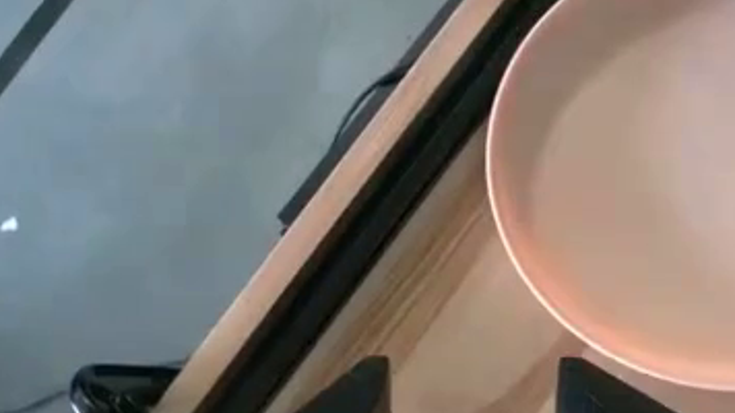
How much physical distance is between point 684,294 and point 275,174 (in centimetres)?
113.9

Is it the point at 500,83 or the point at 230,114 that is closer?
the point at 500,83

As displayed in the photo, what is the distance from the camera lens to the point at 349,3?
1.42 meters

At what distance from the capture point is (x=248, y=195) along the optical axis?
135.7cm

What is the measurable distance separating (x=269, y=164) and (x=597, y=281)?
1.14 metres

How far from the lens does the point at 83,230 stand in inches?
57.47

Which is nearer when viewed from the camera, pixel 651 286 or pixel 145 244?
pixel 651 286

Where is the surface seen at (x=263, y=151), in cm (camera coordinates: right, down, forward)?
(-20.5, -10.6, 137.6)

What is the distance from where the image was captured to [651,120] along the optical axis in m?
0.28

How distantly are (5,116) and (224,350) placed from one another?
1.55 metres

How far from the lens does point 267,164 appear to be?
136.6 centimetres

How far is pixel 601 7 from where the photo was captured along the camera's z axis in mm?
288

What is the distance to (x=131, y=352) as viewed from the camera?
1.34m

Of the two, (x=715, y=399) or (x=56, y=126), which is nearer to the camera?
(x=715, y=399)

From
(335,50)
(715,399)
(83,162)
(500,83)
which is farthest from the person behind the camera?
(83,162)

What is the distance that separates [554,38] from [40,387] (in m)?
1.40

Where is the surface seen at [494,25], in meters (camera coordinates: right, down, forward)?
(0.058, -0.080, 0.305)

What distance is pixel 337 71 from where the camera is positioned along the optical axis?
54.14 inches

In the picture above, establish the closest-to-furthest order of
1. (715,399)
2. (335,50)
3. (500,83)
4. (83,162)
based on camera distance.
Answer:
1. (715,399)
2. (500,83)
3. (335,50)
4. (83,162)

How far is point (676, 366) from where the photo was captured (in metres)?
0.24

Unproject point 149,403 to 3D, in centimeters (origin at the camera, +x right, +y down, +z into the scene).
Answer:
(-9.9, 9.0, 30.6)

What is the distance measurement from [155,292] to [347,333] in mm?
1143

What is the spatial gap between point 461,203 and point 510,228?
0.102ft
